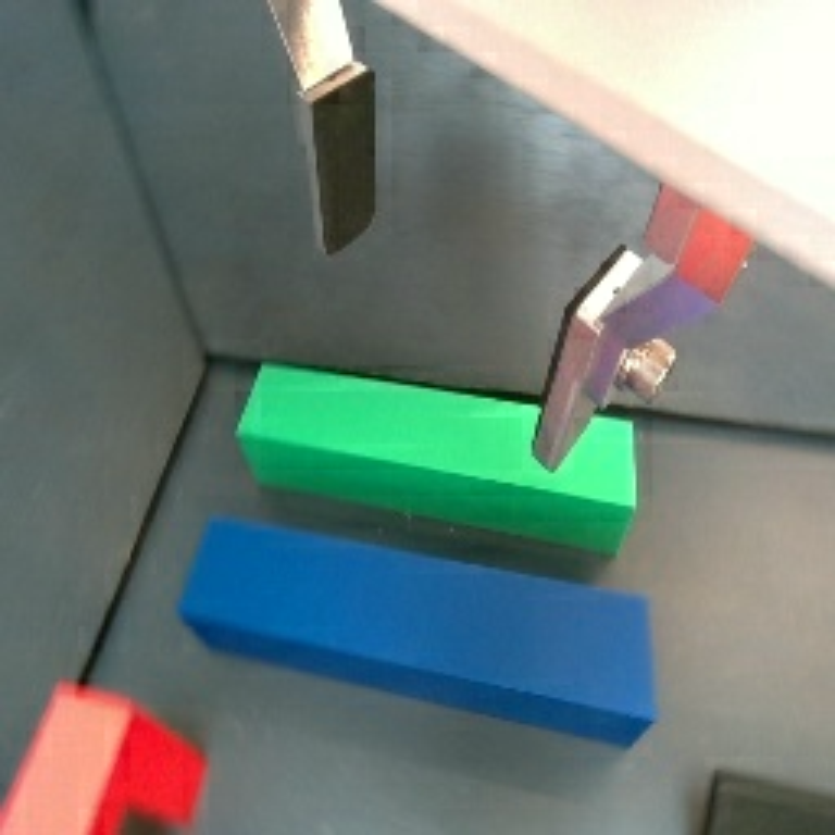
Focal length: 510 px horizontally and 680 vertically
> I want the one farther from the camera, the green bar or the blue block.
the green bar
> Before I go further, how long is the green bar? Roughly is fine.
197 mm
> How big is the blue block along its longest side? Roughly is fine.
194 mm
